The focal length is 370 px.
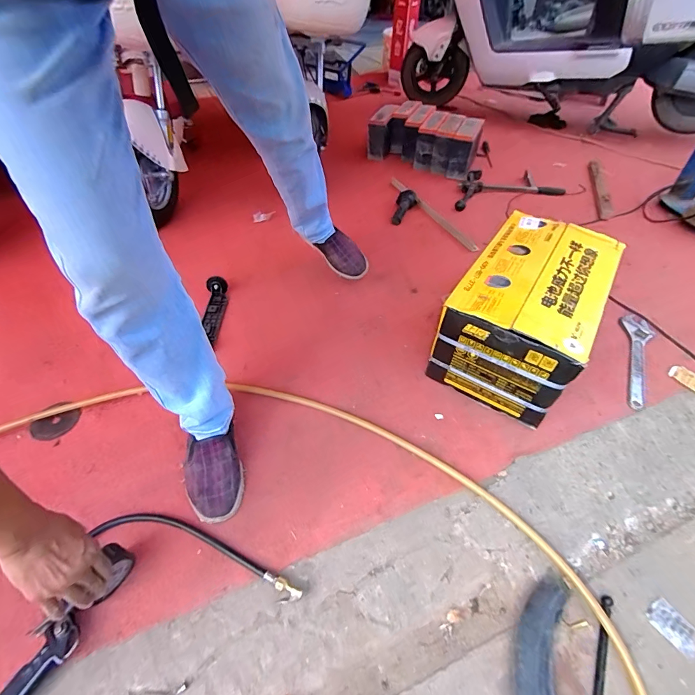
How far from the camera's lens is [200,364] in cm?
54.6

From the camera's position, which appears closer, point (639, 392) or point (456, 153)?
point (639, 392)

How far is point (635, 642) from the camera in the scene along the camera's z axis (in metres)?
0.56

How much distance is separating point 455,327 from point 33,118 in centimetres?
63.8

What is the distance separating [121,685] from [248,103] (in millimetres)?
844

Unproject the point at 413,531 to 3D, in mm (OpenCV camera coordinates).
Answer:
(109, 310, 640)

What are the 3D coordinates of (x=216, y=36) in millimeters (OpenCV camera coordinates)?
(-169, -400, 457)

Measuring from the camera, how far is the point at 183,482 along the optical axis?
671 millimetres

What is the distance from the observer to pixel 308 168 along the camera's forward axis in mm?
749

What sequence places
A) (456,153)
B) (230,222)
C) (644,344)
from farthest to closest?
(456,153) > (230,222) > (644,344)

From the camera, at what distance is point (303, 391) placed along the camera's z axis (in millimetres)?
803

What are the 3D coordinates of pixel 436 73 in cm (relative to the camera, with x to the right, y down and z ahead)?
(55.9, -174.7, 232.8)

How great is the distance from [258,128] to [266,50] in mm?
113

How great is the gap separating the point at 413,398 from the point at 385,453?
14.3 cm

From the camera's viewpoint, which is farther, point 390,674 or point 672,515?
point 672,515

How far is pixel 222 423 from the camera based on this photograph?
65.4 cm

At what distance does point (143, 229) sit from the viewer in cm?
39.5

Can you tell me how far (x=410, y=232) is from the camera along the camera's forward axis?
4.465 feet

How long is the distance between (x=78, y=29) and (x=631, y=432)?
1.05 meters

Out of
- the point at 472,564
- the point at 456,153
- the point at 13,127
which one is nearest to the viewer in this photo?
the point at 13,127

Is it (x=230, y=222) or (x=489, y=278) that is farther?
(x=230, y=222)

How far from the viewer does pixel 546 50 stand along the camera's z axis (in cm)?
201.0

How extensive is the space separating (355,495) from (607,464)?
0.48 m
